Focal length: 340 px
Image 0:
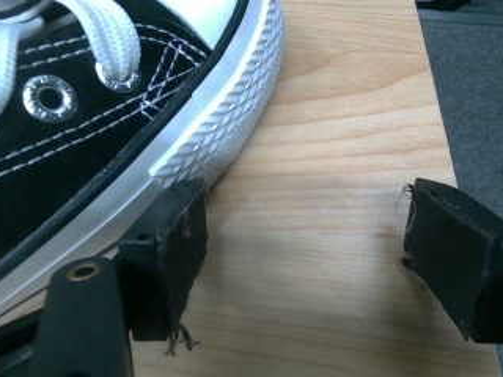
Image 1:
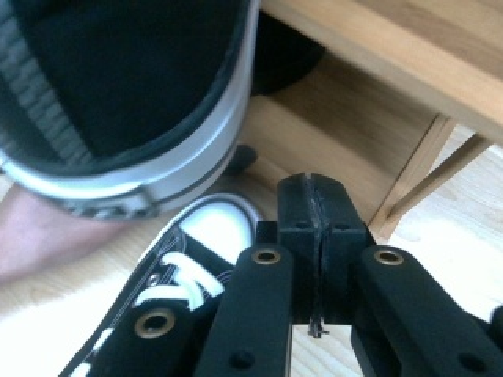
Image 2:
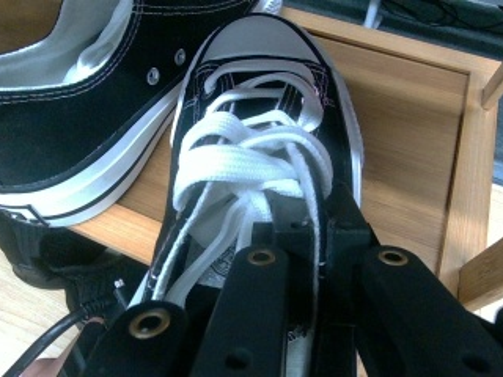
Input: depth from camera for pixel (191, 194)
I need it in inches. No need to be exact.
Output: 4 inches
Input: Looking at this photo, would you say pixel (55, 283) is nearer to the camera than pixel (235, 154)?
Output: no
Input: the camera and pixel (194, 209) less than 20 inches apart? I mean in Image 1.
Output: yes
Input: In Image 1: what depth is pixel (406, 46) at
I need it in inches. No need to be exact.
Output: 5 inches
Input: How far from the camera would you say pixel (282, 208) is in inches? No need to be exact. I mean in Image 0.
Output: 5 inches
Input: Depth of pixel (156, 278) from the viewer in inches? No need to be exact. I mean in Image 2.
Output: 4 inches
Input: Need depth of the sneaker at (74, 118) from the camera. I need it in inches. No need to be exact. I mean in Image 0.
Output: 4 inches
